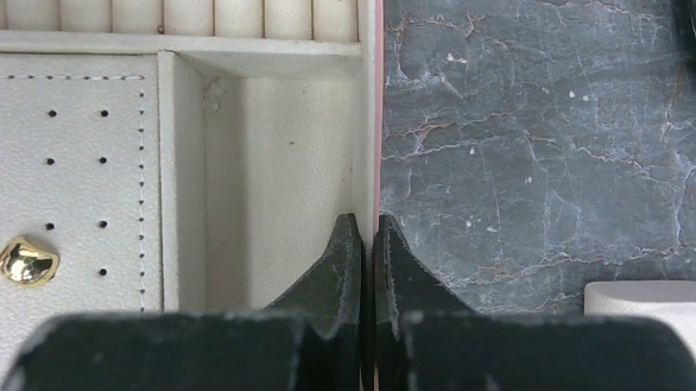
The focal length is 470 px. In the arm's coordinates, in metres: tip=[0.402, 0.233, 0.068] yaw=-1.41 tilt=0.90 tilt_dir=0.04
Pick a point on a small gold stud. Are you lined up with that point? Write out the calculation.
Small gold stud: at (27, 265)
Going straight down, the gripper lands at: (355, 211)
Error right in the image: about -0.088 m
Error up in the image: about -0.005 m
Image right, in the arm's axes = (cos(yaw), sin(yaw)) = (cos(-1.41), sin(-1.41)) = (0.160, -0.987)
Image up, in the arm's axes = (-sin(yaw), cos(yaw)) = (0.987, 0.160)
Move = error right * image right + error up * image up = -0.088 * (0.160, -0.987) + (-0.005) * (0.987, 0.160) = (-0.019, 0.086) m
New position = tip + move = (0.402, 0.233) + (-0.019, 0.086) = (0.383, 0.319) m
Length of the move = sqrt((-0.019)^2 + 0.086^2) = 0.088 m
Lined up (within 0.02 m)? 0.088 >= 0.02, so no
